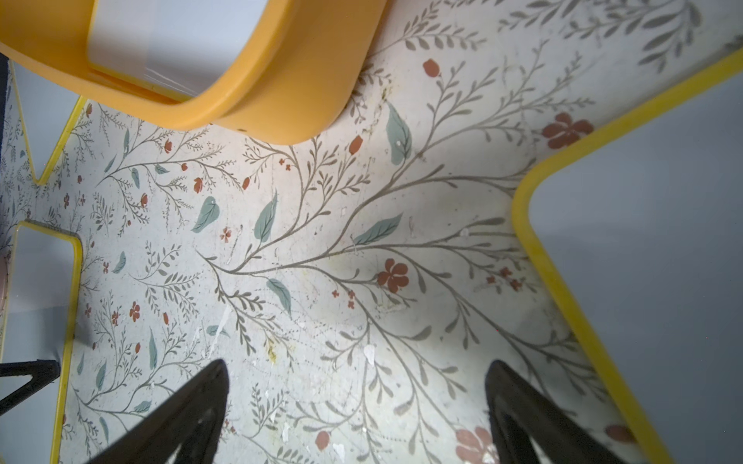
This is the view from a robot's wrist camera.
- What's the left-right and up-down distance between where the gripper is pointing and the whiteboard at column 636, row 216? I need it in centimetres.
= 9.8 to the right, then 5.0 up
- In the approach direction, what's the distance between the fingertips and the whiteboard at column 636, row 216? I need it in centimetres.
= 2.3
